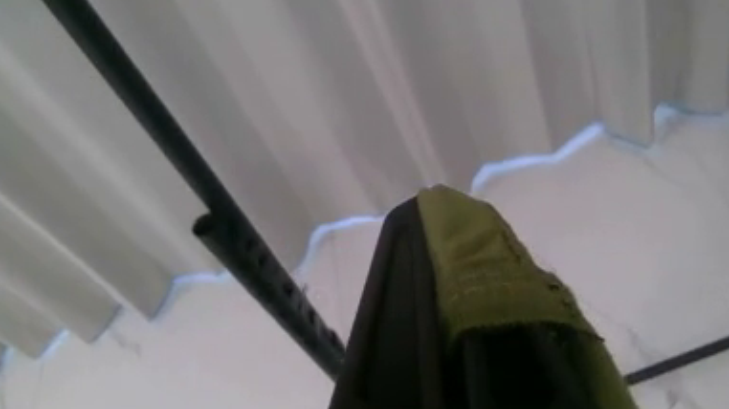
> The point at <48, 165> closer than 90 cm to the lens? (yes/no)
no
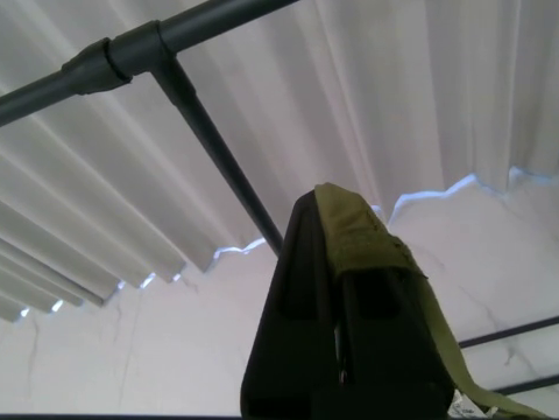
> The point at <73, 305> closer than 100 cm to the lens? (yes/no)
no
